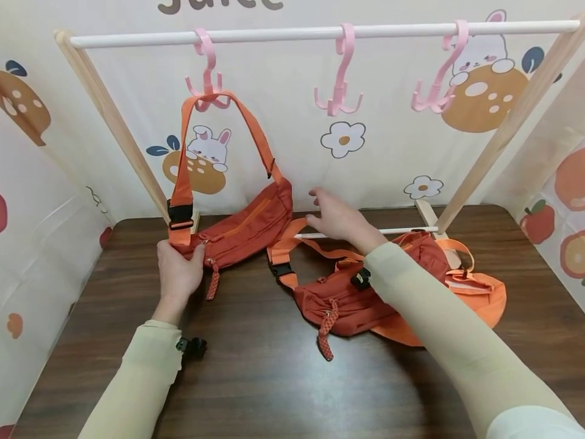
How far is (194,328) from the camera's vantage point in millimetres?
530

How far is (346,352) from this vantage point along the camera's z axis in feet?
1.640

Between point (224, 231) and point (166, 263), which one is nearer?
point (166, 263)

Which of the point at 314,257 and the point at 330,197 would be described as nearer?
the point at 330,197

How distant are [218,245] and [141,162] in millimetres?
233

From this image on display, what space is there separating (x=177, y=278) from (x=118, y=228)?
0.339 meters

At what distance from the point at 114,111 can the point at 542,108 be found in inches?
27.87

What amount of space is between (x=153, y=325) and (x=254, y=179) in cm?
36.2

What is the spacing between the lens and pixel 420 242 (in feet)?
1.857

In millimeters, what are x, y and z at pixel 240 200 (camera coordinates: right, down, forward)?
(-130, -52, 704)

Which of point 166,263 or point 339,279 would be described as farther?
point 339,279

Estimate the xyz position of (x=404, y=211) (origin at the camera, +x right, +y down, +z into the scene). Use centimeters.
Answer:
(30.0, -2.4, 75.8)

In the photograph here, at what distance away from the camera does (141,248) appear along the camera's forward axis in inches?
25.88

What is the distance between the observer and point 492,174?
65.8 centimetres

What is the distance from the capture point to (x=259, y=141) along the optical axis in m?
0.469

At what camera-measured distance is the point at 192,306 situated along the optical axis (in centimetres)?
56.5

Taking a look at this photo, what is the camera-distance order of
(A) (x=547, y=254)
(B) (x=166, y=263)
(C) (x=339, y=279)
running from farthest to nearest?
(A) (x=547, y=254) > (C) (x=339, y=279) > (B) (x=166, y=263)

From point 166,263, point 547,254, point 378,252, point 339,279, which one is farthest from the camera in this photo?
point 547,254

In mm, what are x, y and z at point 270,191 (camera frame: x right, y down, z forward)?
(-45, -65, 584)

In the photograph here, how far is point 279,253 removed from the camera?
0.599m

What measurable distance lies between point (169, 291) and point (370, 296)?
0.344 m

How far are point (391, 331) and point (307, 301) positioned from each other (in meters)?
0.161

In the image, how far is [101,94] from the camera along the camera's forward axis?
368mm
